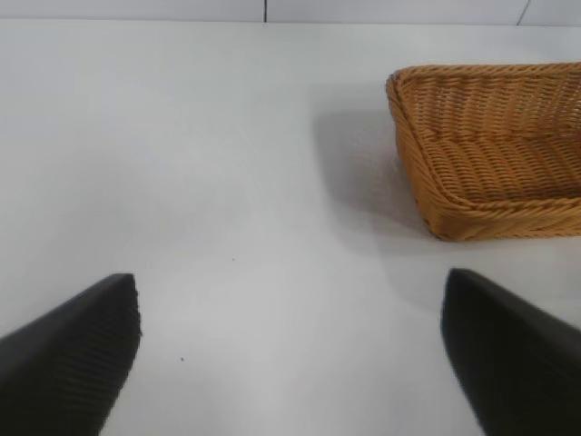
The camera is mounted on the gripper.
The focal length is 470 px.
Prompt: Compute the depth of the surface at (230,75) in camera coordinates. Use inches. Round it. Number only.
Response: 23

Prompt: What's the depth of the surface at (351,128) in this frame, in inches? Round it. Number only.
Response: 22

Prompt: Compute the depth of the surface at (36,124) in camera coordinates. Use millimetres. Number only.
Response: 509

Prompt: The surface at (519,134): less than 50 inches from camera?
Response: yep

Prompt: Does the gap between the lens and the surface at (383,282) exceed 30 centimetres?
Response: yep

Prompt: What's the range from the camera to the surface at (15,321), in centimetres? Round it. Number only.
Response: 37

